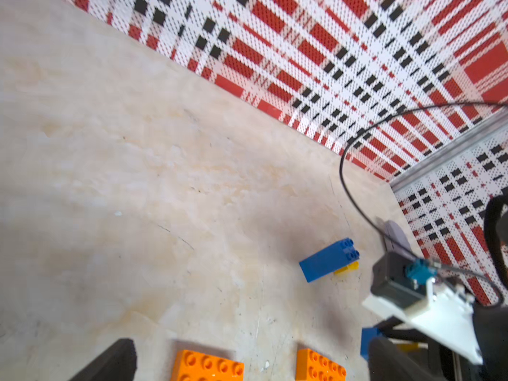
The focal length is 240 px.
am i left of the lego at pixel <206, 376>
No

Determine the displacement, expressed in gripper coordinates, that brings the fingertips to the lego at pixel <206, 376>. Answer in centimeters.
In the gripper's own frame, the offset from the fingertips to the lego at pixel <206, 376> is 3.7cm left, 12.5cm down and 6.5cm forward.

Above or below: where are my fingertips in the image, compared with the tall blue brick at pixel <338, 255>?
In the image, the fingertips are below the tall blue brick at pixel <338, 255>.

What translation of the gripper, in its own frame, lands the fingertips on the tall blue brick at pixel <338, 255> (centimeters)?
The fingertips will meet the tall blue brick at pixel <338, 255> after a gripper-frame move of 12.0cm right, 10.9cm down and 20.8cm forward.

